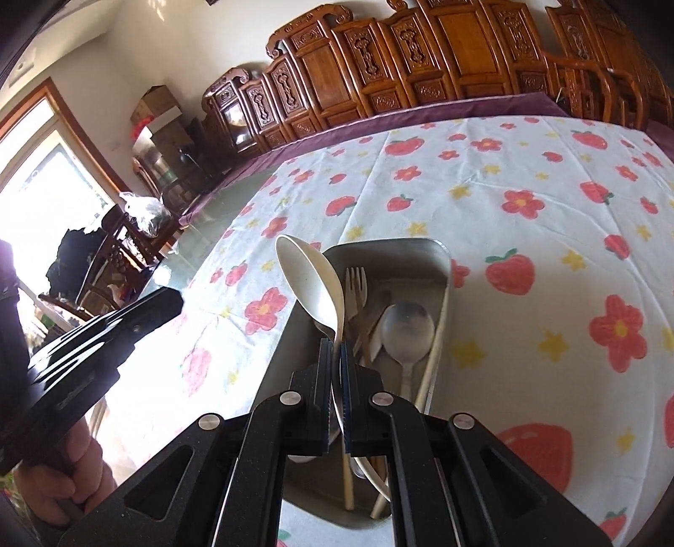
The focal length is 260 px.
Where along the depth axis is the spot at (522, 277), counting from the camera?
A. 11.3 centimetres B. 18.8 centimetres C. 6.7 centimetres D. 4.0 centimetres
B. 18.8 centimetres
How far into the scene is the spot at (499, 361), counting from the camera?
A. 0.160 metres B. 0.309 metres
A. 0.160 metres
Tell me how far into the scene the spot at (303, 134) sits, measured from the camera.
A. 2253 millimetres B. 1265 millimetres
B. 1265 millimetres
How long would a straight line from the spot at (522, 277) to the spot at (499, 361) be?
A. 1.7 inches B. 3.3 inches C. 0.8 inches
B. 3.3 inches
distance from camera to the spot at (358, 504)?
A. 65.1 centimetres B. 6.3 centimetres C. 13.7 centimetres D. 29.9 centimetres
C. 13.7 centimetres
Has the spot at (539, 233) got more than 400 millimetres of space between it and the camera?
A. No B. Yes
A. No
